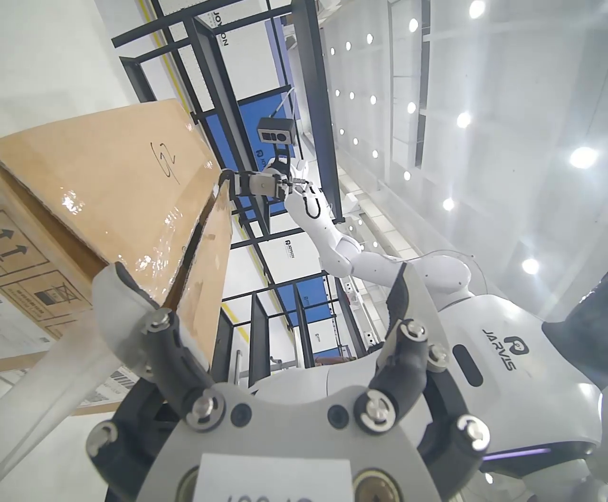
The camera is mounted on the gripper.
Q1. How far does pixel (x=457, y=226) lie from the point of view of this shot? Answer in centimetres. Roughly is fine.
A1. approx. 470 centimetres

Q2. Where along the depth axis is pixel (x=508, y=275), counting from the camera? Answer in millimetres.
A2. approx. 3928 millimetres

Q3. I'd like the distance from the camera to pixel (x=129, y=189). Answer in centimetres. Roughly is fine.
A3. approx. 17 centimetres

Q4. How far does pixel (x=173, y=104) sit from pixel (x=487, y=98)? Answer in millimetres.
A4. approx. 5147 millimetres

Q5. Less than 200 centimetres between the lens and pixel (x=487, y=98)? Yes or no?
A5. no

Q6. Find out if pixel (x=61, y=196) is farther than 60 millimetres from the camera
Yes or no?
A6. yes

